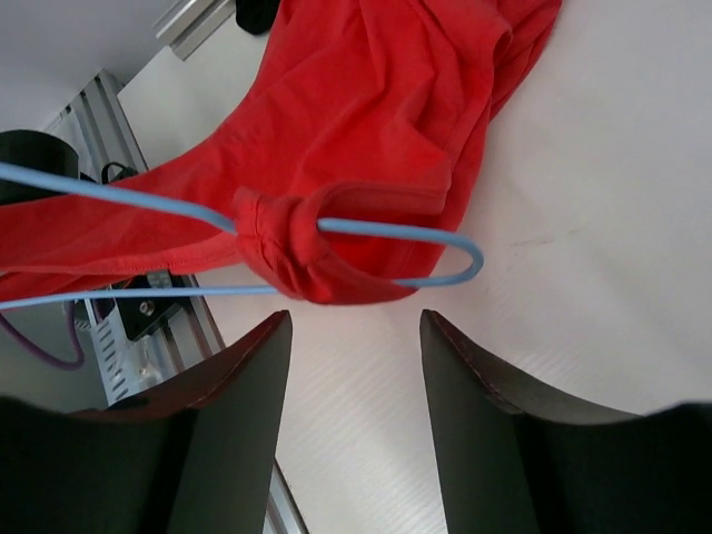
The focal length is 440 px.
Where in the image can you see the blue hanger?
[391, 228]

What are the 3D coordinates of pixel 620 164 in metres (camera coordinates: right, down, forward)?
(0.165, -0.068, 0.270)

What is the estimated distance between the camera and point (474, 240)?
0.968 feet

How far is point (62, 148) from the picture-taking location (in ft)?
1.15

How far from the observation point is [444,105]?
0.952 ft

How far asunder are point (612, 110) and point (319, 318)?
0.25 m

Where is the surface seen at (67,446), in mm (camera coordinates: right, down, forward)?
(-28, 17, 42)

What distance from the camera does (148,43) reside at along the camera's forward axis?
594 millimetres

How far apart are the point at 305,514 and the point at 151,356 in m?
0.20

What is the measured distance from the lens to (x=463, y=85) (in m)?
0.29

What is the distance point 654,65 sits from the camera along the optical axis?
0.920 feet

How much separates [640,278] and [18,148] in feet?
1.42

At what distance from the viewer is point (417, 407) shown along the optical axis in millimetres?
277

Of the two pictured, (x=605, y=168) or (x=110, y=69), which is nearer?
(x=605, y=168)

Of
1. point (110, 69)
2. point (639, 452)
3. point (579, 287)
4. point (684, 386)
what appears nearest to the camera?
point (639, 452)

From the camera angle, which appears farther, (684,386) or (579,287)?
(579,287)

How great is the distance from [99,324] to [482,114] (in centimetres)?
40.2

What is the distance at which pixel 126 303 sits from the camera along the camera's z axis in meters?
0.41
